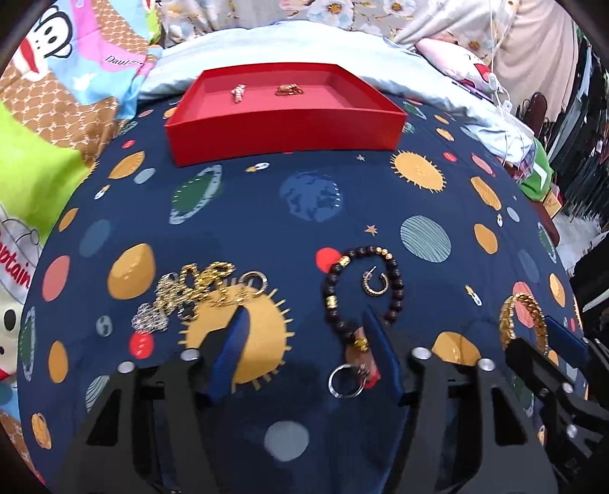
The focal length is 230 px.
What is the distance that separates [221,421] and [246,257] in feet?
0.347

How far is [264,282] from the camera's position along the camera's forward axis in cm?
14.4

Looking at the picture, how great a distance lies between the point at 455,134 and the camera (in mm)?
321

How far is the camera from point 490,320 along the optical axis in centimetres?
13.6

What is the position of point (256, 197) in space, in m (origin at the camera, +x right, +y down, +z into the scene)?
(-0.039, -0.039, 0.183)

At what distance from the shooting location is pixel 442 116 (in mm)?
370

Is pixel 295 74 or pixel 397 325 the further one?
pixel 295 74

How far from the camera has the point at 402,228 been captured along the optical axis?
7.05 inches

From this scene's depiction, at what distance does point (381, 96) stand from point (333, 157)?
119mm

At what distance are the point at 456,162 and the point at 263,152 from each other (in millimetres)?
253

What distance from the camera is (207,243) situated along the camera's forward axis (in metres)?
0.156

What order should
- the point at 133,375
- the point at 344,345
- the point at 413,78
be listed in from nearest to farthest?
the point at 133,375 → the point at 344,345 → the point at 413,78

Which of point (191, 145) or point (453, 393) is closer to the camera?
point (453, 393)

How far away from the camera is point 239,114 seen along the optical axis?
172 mm

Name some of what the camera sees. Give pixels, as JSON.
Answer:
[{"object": "silver ring", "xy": [345, 381]}]

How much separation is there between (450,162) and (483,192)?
6.1cm

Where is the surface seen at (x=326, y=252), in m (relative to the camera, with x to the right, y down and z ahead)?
(0.015, 0.004, 0.161)

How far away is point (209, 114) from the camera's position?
26.9 centimetres
